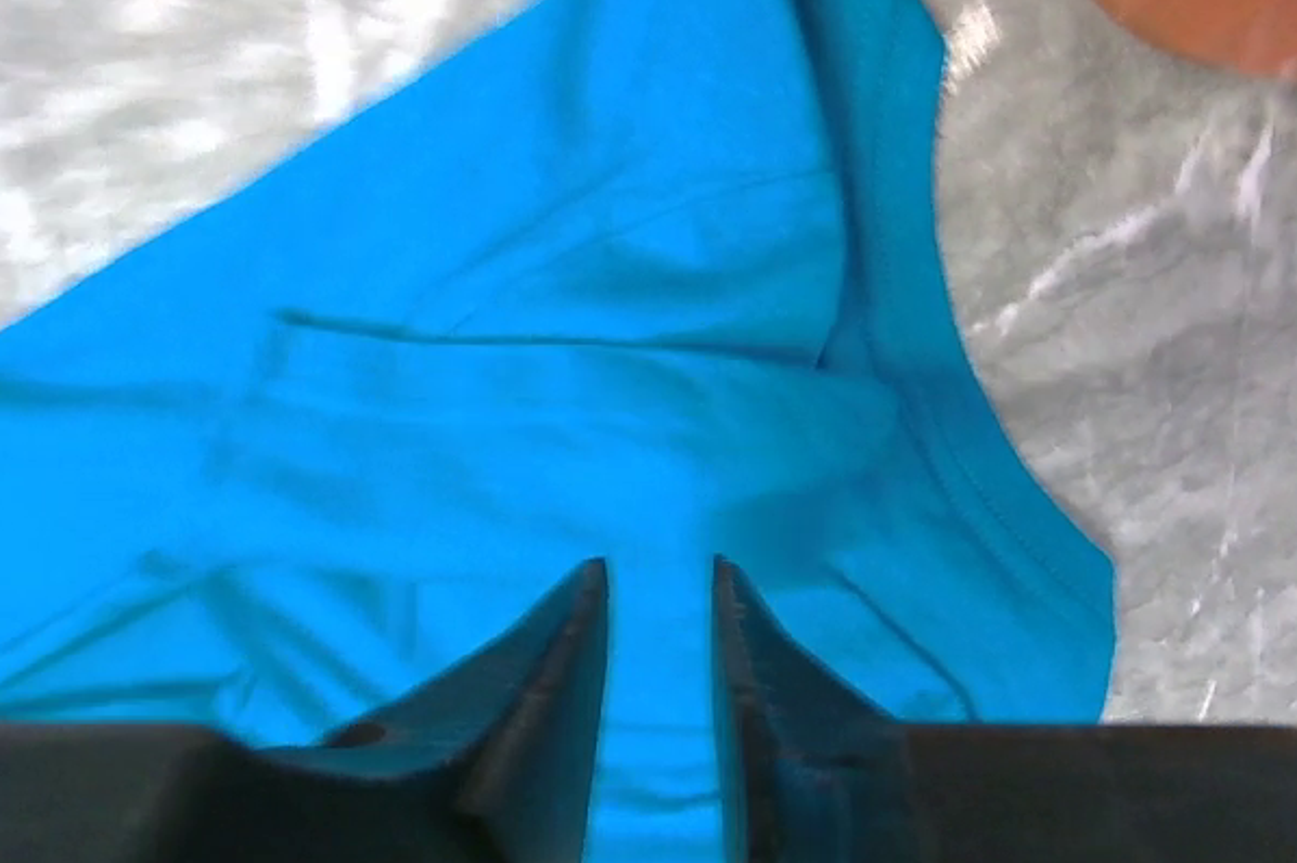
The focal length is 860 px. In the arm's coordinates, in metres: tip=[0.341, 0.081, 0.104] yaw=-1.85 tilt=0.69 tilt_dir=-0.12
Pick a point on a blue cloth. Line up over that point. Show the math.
Blue cloth: at (599, 295)
Going straight down, the gripper lands at: (714, 482)
Error right in the image ≈ -0.032 m
Error up in the image ≈ 0.050 m
Image right, in the arm's axes = (cos(yaw), sin(yaw)) = (cos(-1.85), sin(-1.85)) = (-0.276, -0.961)
Image up, in the arm's axes = (-sin(yaw), cos(yaw)) = (0.961, -0.276)
Move = error right × image right + error up × image up = -0.032 × (-0.276, -0.961) + 0.050 × (0.961, -0.276) = (0.057, 0.017) m
Target = tip + move = (0.341, 0.081) + (0.057, 0.017) = (0.398, 0.098) m
Distance to move = √(0.057² + 0.017²) = 0.059 m
Lined up already (within 0.02 m)? 0.059 ≥ 0.02, so no
